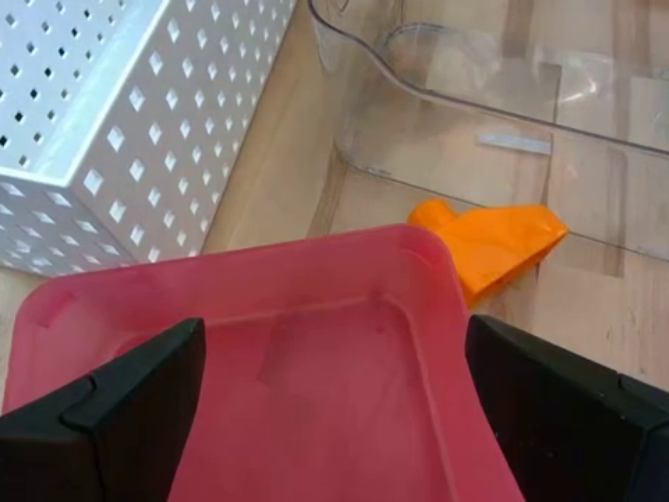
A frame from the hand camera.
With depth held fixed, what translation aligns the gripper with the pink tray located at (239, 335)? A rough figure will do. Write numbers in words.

Left four centimetres, then down seven centimetres

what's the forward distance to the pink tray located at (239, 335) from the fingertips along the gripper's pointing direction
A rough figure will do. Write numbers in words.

Twelve centimetres

